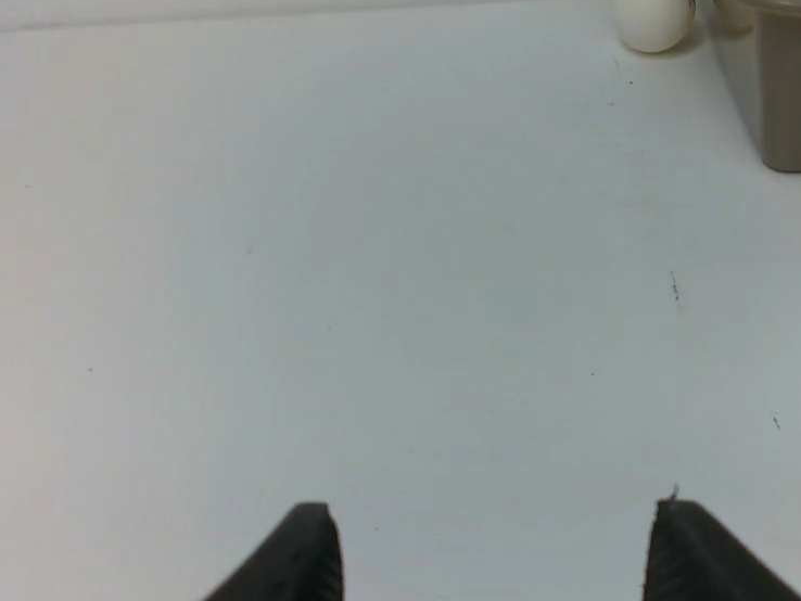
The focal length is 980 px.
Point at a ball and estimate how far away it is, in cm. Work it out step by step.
Position in the image: (653, 10)
Endpoints: (614, 10), (695, 10)
Size in the image = 695 − 614 = 81 px
Actual size ≈ 4.0 cm
Depth = focal length × actual size / size in the image = 980 × 4.0 / 81 = 48.4 cm
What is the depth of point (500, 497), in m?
0.30
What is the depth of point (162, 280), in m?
0.39
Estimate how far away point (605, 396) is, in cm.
33.2
